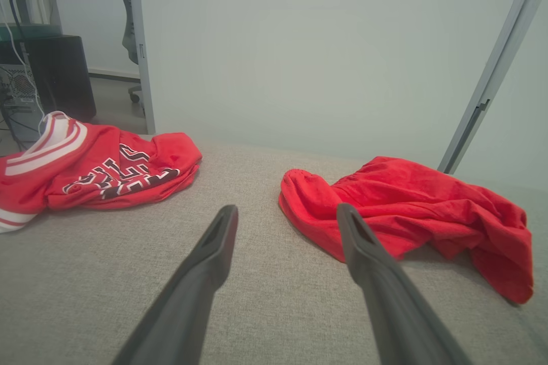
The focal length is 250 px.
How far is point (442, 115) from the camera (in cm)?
74.1
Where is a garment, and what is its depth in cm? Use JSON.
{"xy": [419, 207], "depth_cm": 24.9}
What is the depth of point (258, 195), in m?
0.328
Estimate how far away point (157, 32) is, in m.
0.650
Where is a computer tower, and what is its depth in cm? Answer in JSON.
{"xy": [51, 55], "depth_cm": 101.7}
